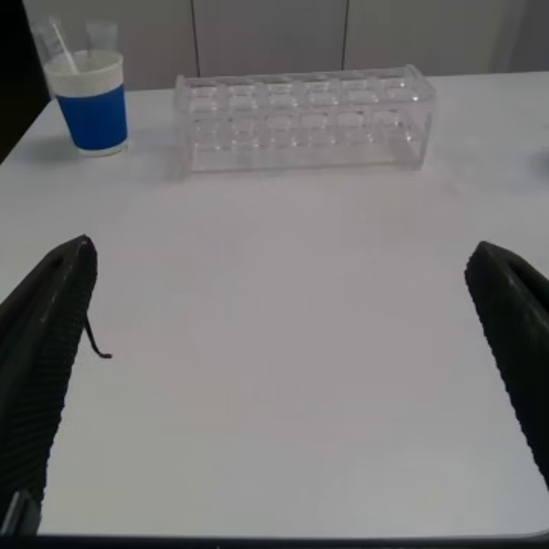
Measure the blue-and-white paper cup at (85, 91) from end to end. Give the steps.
True size ≈ 10.4 cm
Endpoints: (83, 53), (89, 155)
Apparent size = sqrt((89 - 83)^2 + (155 - 53)^2) = 102 px
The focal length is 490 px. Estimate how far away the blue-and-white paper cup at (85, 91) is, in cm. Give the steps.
Depth = focal length * true size / apparent size = 490 * 10.4 / 102 = 50.0 cm
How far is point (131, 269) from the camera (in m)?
0.39
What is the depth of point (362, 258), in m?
0.38
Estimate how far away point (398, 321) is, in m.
0.33
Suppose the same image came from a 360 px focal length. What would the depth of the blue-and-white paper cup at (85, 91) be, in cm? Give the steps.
Depth = focal length * true size / apparent size = 360 * 10.4 / 102 = 36.7 cm
